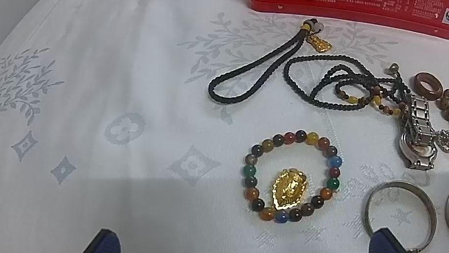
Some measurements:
How wide do my fingers need to spread to hold the gold pendant @ x=291, y=182, in inches? Answer in a sentence. -> The real-world width of the gold pendant @ x=291, y=182 is close to 0.8 inches.
